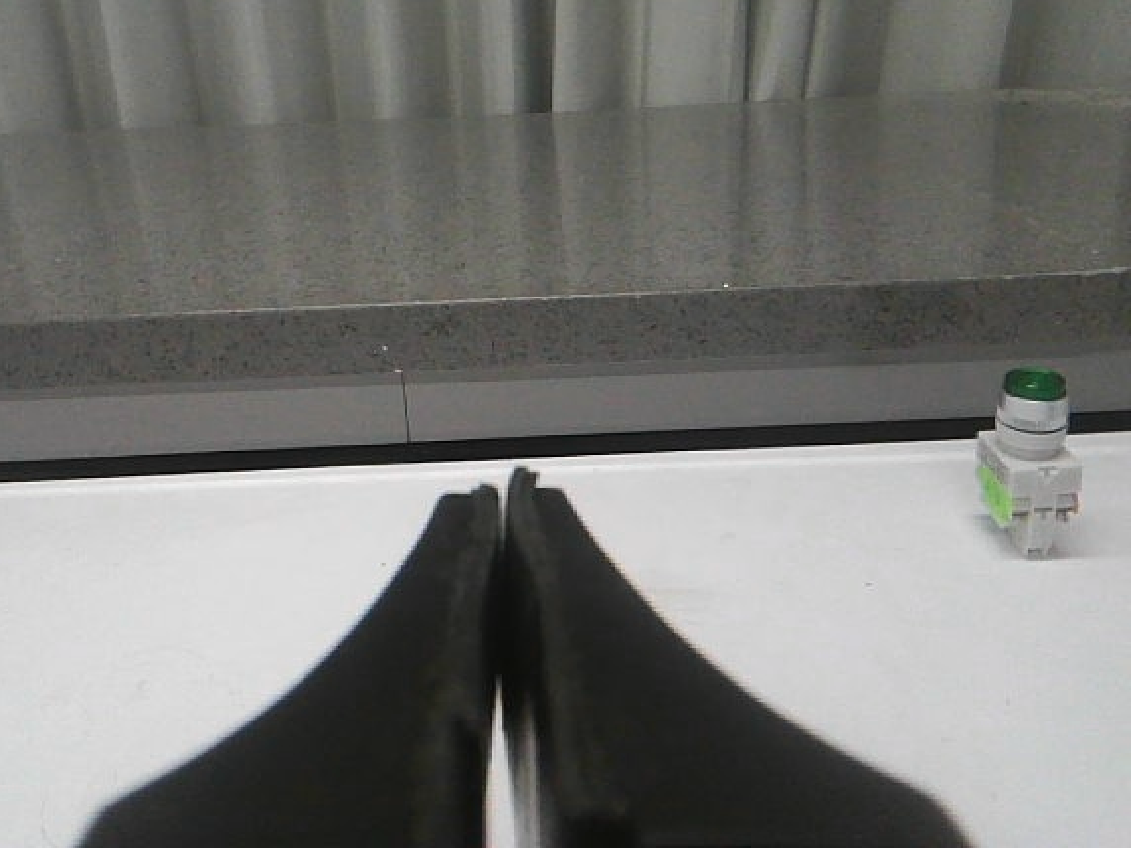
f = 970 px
Looking at this picture, how long is the green-capped switch?
a: 4 centimetres b: 17 centimetres c: 8 centimetres d: 36 centimetres
c
